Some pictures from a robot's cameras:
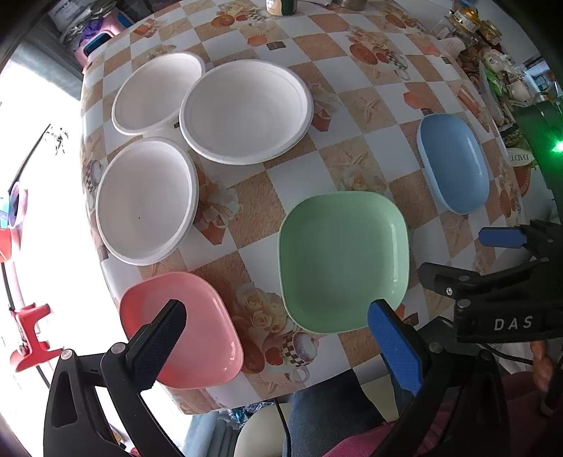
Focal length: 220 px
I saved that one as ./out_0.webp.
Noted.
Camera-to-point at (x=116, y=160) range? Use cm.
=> about 18.1 centimetres
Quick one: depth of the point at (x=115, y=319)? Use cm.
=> about 24.2 centimetres
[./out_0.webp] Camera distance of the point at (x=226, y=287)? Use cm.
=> about 23.1 centimetres
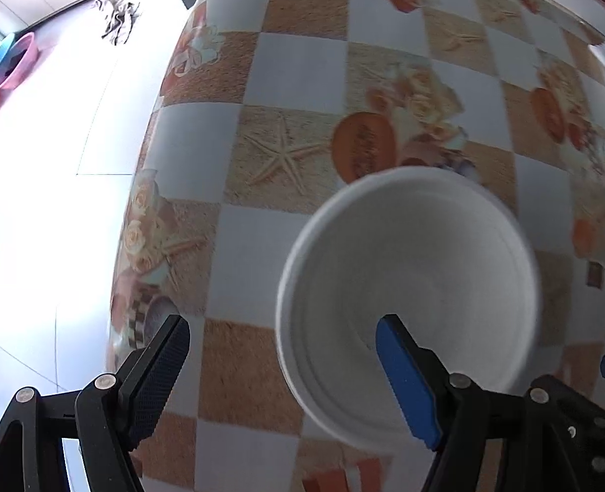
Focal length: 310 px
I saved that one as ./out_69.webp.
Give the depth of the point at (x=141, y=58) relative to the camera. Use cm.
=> about 86.2 centimetres
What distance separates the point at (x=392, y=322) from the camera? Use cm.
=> about 10.2 centimetres
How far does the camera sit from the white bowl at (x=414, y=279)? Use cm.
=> about 16.1 centimetres
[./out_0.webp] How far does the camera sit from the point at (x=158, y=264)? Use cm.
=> about 23.0 centimetres
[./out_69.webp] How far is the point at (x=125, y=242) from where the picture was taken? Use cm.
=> about 17.1 centimetres
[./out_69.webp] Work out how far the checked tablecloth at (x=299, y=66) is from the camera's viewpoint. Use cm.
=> about 18.2 centimetres
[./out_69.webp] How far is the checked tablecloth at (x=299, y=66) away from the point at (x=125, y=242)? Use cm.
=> about 16.4 centimetres
